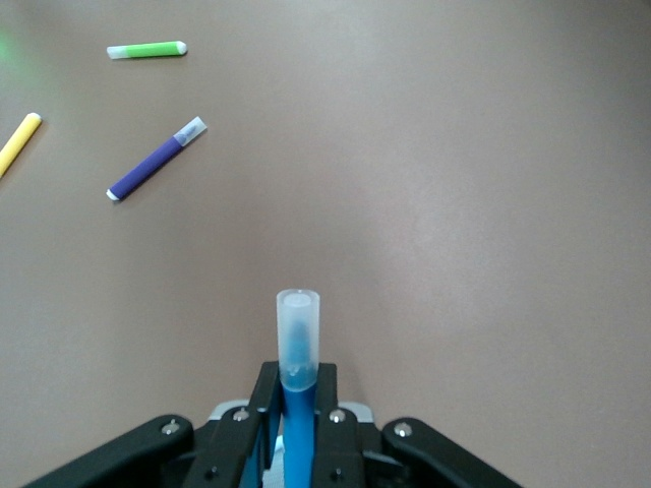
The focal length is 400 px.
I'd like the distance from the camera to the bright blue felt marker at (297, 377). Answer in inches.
5.6 inches

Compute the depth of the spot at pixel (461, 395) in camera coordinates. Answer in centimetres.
26.2 centimetres

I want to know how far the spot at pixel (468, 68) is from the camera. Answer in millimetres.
372 millimetres

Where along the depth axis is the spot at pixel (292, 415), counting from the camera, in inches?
5.7 inches

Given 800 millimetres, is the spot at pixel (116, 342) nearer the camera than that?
yes

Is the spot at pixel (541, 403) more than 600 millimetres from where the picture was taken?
no

